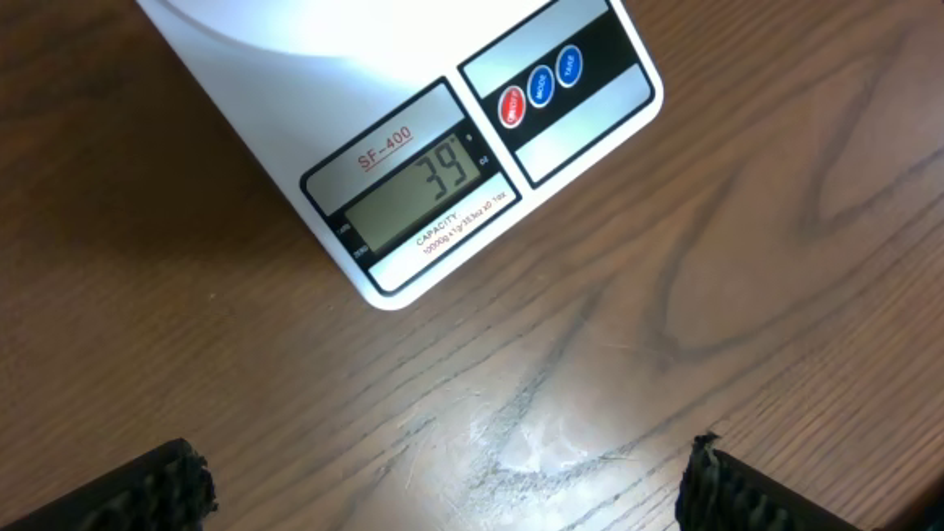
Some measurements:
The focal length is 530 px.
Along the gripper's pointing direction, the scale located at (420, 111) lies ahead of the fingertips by 135 millimeters.
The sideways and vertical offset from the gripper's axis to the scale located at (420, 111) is 10 millimeters to the left and 47 millimeters up.
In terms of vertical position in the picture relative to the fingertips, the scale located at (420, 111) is further up.
